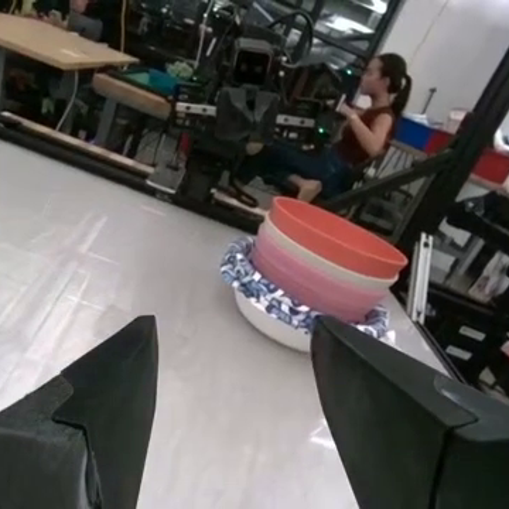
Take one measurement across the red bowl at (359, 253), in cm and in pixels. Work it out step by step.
True size ≈ 14.0 cm
Edge pixels: (272, 207), (399, 271)
Apparent size = √((399 - 272)² + (271 - 207)²) = 142 px
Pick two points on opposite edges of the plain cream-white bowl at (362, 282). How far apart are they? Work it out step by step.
True size ≈ 14.2 cm
Edge pixels: (259, 228), (388, 289)
Apparent size = √((388 - 259)² + (289 - 228)²) = 143 px
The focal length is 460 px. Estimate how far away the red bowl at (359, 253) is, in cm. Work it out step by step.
Depth = focal length × true size / apparent size = 460 × 14.0 / 142 = 45.4 cm
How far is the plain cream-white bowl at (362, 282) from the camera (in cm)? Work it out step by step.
Depth = focal length × true size / apparent size = 460 × 14.2 / 143 = 45.7 cm
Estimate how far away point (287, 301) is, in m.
0.440
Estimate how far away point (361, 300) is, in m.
0.442
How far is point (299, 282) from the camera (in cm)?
44.5
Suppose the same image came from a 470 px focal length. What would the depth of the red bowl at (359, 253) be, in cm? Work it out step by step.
Depth = focal length × true size / apparent size = 470 × 14.0 / 142 = 46.3 cm
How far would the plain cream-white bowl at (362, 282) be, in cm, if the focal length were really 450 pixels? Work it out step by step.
Depth = focal length × true size / apparent size = 450 × 14.2 / 143 = 44.7 cm
